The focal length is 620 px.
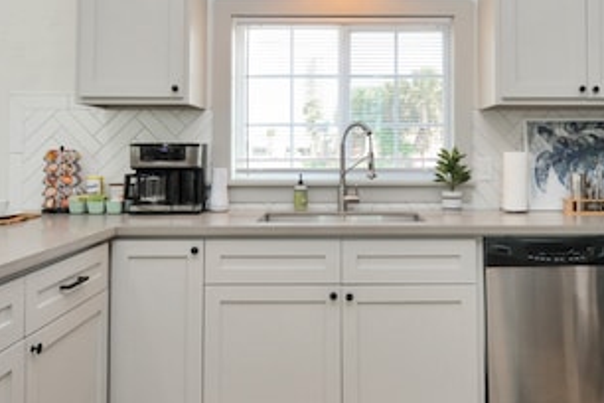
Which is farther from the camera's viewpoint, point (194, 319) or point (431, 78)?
point (431, 78)

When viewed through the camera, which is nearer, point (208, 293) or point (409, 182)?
point (208, 293)

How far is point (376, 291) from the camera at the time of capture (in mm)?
2568

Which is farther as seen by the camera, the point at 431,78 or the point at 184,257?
the point at 431,78

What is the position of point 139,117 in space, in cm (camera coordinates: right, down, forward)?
(-82, -44, 323)

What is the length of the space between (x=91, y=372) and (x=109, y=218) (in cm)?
71

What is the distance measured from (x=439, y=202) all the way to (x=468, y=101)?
54 centimetres

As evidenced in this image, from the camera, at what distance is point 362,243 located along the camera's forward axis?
2561mm

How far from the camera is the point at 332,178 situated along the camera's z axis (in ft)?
10.6

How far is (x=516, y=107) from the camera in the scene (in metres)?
2.93

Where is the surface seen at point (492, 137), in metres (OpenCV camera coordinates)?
(0.99, -0.33, 3.13)

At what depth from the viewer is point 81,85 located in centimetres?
286

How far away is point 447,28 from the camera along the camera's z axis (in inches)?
124

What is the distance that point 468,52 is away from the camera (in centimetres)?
308

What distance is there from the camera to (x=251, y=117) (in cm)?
328

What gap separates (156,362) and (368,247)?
0.96 m

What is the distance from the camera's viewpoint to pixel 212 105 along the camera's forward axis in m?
3.22

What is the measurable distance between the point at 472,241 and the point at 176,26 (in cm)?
161

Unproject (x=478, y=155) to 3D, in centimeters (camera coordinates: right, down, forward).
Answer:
(91, -24, 314)

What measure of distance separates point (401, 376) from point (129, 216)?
1.41 meters

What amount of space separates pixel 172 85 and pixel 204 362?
3.93 ft
